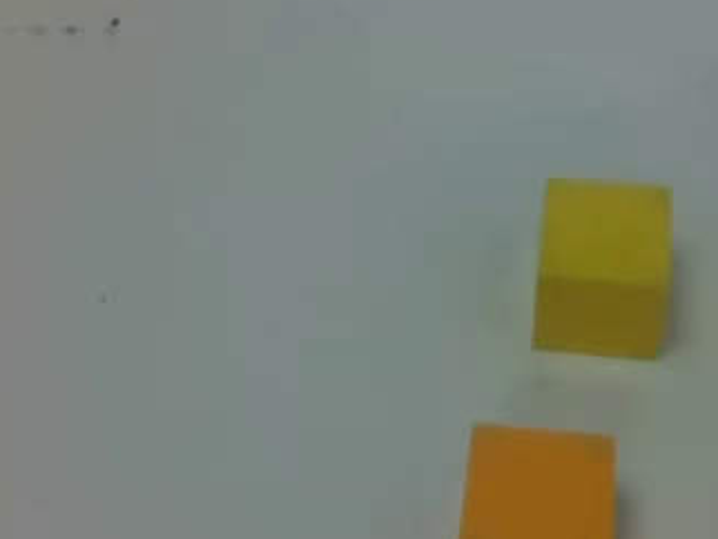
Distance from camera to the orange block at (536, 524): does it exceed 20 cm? yes
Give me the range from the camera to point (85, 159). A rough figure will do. It's roughly 51 cm from the lens.
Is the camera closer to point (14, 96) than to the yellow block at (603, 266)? no
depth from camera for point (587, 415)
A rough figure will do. Roughly 42 cm from the viewpoint.
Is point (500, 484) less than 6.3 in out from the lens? no
